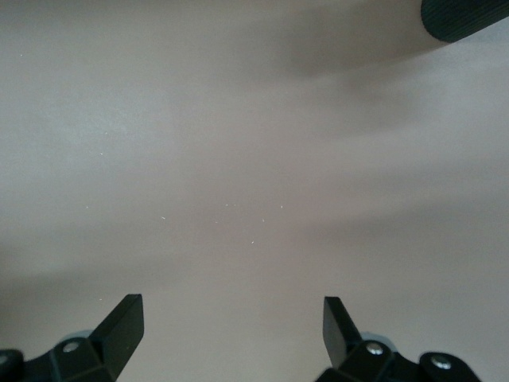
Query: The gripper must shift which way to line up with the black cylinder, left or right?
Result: right
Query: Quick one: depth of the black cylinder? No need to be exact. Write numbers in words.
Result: three hundred ninety-two millimetres
